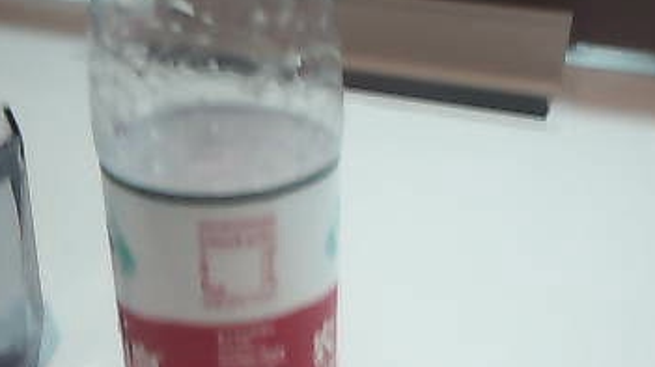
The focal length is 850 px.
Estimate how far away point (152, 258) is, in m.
0.21
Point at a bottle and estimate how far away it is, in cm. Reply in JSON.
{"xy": [213, 30], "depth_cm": 18.6}
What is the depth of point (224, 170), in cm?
19.8
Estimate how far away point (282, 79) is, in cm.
19.5
